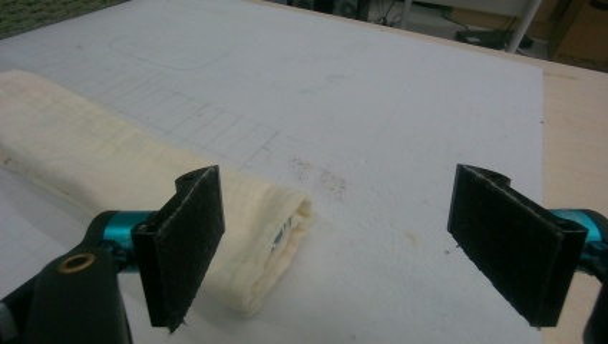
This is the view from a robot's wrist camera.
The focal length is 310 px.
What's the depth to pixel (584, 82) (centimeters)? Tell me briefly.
Measured from the camera, pixel (584, 82) is 34.2 centimeters away.
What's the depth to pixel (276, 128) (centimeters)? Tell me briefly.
Measured from the camera, pixel (276, 128) is 26.3 centimeters away.
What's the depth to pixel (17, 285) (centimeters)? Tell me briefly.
Measured from the camera, pixel (17, 285) is 16.2 centimeters away.
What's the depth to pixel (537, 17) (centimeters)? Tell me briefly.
Measured from the camera, pixel (537, 17) is 199.0 centimeters away.
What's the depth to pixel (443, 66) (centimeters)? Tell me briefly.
Measured from the camera, pixel (443, 66) is 35.2 centimeters away.
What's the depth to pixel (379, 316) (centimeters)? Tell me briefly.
Measured from the camera, pixel (379, 316) is 15.6 centimeters away.
